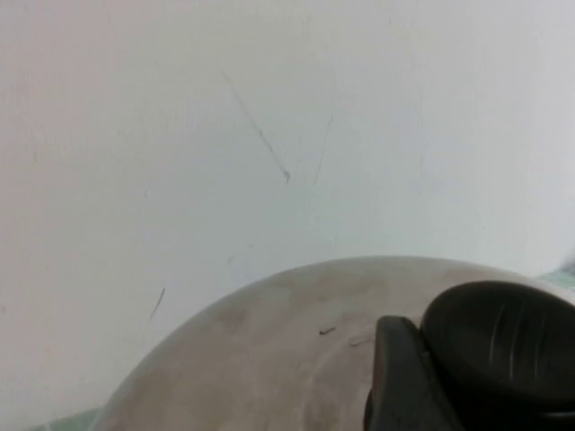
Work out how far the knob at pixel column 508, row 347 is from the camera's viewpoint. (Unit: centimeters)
10.1 cm

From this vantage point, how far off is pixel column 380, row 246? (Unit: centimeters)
58.4 cm

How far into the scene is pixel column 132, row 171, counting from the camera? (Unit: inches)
15.4 in

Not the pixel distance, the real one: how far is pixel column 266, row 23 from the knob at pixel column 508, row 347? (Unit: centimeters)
35.7 cm

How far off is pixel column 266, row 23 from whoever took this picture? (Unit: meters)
0.409 m

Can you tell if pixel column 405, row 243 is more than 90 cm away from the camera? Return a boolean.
False

